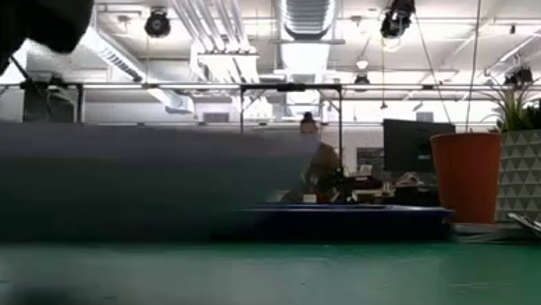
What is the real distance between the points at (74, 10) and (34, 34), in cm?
4.5
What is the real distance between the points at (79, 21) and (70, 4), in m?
0.013
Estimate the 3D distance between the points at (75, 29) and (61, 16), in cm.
1.6
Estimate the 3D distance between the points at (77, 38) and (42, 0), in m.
0.040
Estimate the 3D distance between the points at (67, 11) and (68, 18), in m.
0.007
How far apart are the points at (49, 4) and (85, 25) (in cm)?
2.6
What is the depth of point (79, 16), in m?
0.332
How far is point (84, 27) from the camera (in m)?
0.336
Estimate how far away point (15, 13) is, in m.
0.327
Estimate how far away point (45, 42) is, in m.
0.355
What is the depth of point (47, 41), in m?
0.355
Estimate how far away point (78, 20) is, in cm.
33.0
